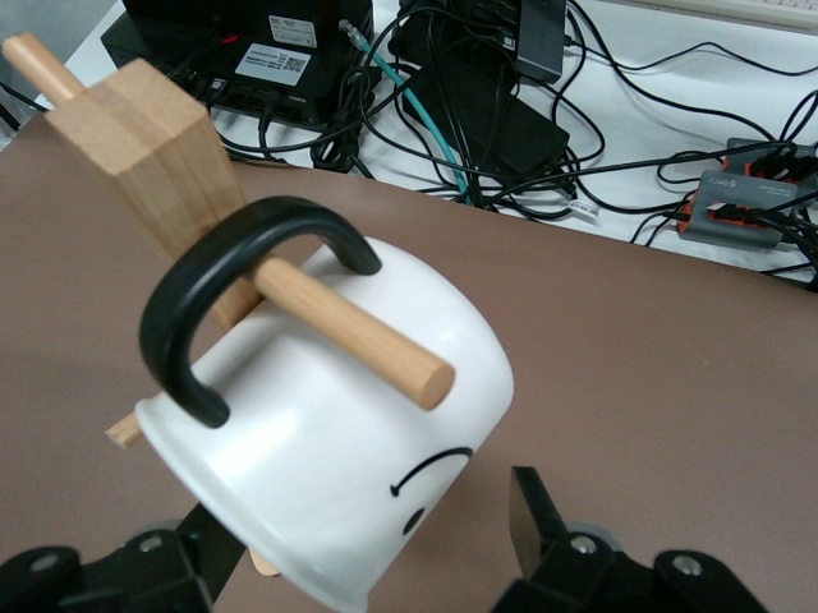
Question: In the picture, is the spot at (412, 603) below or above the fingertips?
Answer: below

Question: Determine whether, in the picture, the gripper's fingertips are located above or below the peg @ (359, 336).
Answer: below

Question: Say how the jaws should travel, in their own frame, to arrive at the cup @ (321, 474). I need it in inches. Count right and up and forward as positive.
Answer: [-0.5, +1.0, -1.5]

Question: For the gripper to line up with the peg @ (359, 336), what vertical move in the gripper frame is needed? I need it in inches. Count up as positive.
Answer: +2.5

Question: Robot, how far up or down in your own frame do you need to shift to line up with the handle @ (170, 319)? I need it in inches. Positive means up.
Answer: +2.6

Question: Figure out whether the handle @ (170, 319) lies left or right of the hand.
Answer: left

